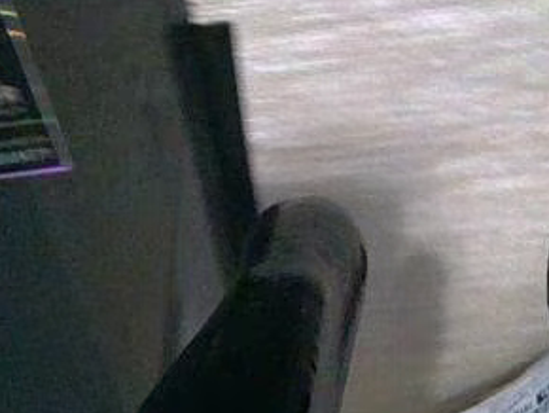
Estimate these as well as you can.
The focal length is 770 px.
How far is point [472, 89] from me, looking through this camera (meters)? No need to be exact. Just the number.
0.20
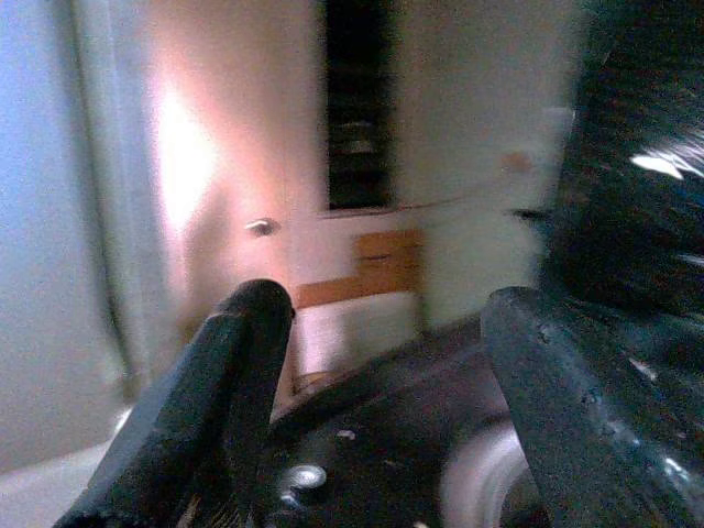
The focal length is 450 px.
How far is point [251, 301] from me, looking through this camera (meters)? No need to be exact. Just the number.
0.08
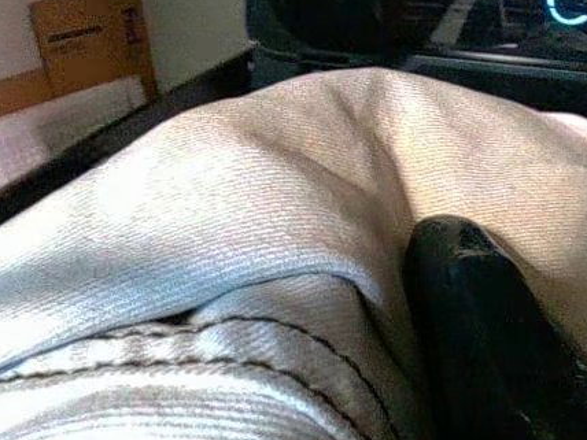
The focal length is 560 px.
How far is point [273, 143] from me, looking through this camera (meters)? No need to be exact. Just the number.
0.09
